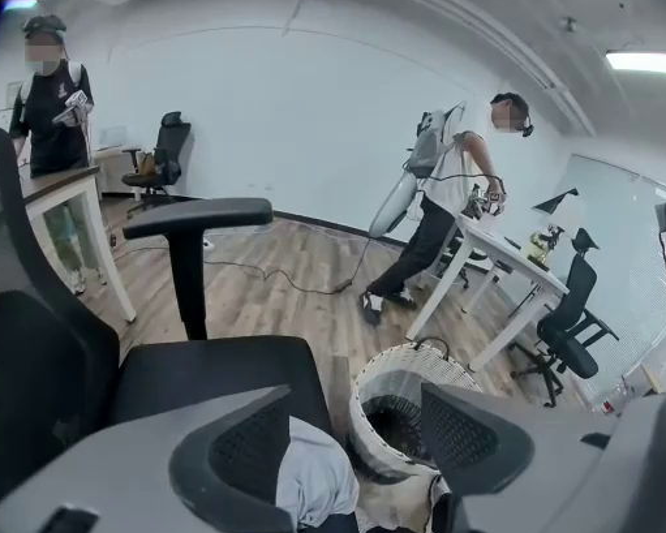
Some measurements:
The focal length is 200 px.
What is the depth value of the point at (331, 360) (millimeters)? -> 907 mm
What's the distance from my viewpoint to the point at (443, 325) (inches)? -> 52.7 in
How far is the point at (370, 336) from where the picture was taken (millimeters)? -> 1097 mm
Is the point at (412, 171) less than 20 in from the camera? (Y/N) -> N
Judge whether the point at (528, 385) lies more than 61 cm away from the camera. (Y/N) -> Y
